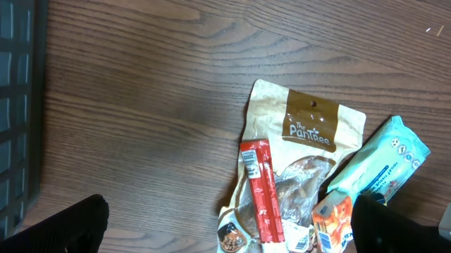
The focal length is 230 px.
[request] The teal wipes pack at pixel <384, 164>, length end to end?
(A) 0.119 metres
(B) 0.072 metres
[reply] A
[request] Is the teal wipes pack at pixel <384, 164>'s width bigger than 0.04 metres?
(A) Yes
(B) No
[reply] A
